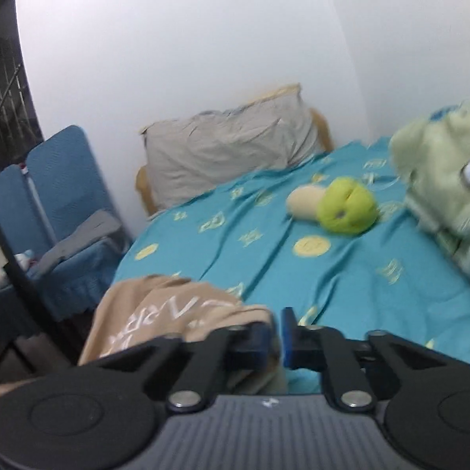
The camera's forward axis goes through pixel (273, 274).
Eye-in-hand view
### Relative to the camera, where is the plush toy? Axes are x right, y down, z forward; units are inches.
(4.6, -2.8, 21.3)

